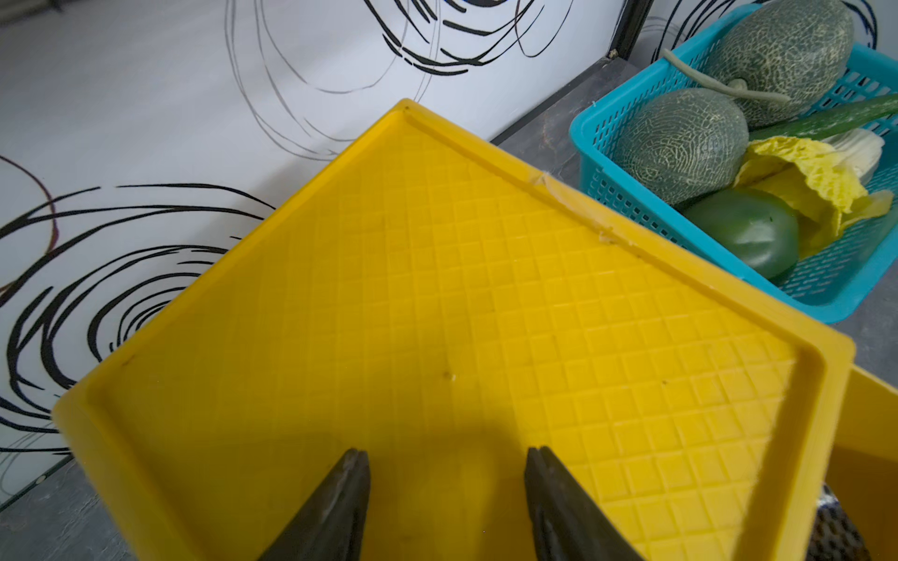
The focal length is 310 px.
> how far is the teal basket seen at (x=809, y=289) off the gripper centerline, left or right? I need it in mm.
305 millimetres right
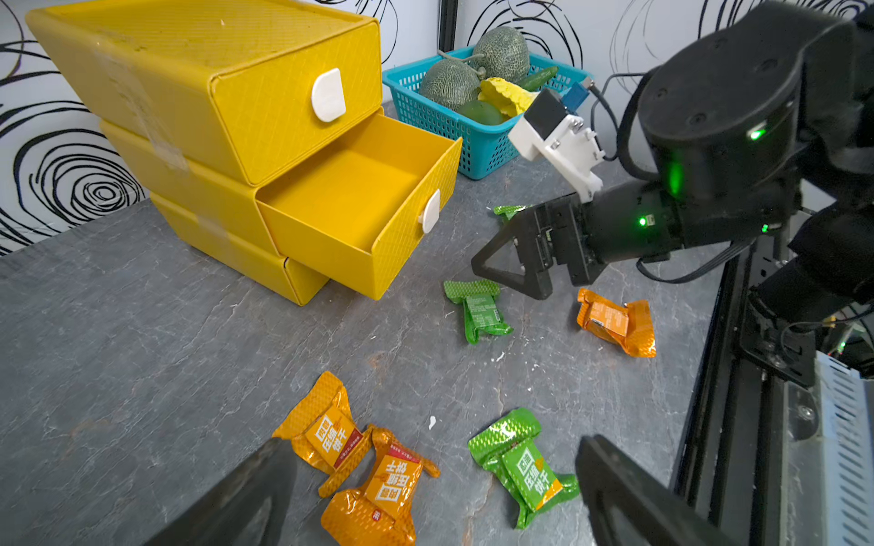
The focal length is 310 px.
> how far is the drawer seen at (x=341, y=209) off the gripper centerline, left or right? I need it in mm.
102 millimetres left
